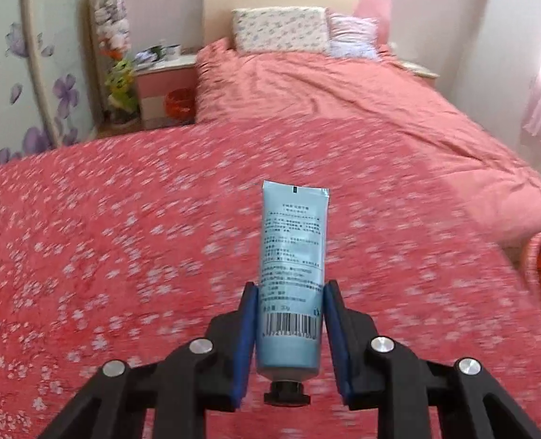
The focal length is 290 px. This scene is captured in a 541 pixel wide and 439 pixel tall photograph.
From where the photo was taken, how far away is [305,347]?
101 mm

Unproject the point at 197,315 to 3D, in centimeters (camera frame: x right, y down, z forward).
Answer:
(-5.7, 7.4, 21.3)

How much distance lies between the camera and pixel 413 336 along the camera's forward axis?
0.666 feet

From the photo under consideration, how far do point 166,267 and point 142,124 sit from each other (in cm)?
197.0

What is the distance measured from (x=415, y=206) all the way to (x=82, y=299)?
0.363 meters

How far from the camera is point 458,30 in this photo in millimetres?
2006

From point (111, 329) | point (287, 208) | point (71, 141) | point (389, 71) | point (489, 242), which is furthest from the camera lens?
point (389, 71)

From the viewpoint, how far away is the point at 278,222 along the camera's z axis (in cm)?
12.6

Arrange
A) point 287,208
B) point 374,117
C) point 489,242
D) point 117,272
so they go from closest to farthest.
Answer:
1. point 287,208
2. point 117,272
3. point 489,242
4. point 374,117

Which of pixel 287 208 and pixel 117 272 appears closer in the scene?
pixel 287 208

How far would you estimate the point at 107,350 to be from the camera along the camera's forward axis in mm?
182

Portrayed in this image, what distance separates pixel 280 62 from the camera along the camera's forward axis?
1571mm

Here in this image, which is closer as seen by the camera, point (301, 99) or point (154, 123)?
point (301, 99)

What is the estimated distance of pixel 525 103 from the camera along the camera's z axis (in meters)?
1.669

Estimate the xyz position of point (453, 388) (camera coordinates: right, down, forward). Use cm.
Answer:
(5.0, 4.7, 5.9)

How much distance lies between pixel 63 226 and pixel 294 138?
1.076ft

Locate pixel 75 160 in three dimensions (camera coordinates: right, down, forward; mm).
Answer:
(-294, -88, 359)

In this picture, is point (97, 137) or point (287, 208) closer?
point (287, 208)

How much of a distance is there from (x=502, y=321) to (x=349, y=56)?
205.2 cm

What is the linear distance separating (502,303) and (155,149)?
46.5cm

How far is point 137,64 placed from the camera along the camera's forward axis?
159.8 cm

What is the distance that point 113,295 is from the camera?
0.217m

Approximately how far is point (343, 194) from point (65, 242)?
31.4 cm
